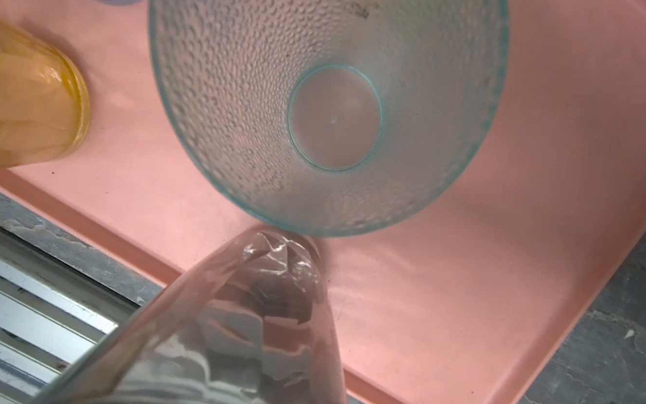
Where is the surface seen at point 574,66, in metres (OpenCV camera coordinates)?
(0.141, -0.070, 0.180)

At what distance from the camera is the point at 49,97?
6.66 inches

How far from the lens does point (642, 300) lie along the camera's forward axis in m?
0.193

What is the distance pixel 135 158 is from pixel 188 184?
0.103ft

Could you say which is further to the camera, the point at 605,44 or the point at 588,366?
the point at 588,366

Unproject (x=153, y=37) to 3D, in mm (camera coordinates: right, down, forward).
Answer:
(-35, -32, 75)

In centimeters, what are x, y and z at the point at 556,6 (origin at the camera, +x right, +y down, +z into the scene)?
(12.7, -9.8, 17.8)

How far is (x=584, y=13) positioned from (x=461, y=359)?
0.200 meters

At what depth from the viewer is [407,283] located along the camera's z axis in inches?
7.73

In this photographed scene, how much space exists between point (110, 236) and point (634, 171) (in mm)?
311

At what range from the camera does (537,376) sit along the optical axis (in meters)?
0.202

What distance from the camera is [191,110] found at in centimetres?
8.5

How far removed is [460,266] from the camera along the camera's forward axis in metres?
0.193

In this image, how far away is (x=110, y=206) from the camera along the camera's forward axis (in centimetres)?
20.1

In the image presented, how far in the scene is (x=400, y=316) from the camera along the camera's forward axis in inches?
7.82

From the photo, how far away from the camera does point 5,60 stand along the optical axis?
0.149m

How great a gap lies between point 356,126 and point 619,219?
0.553ft

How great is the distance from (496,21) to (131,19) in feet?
0.612

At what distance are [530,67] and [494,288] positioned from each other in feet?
0.398
